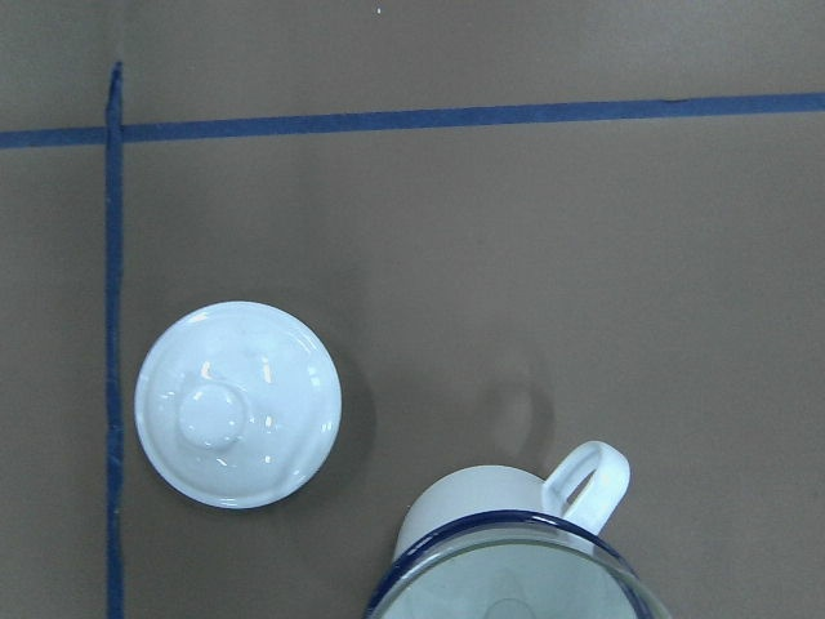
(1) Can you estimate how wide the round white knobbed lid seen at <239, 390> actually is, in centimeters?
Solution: roughly 10.4 cm
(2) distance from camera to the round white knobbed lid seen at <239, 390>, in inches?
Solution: The camera is 11.6 in from the round white knobbed lid seen at <239, 390>.
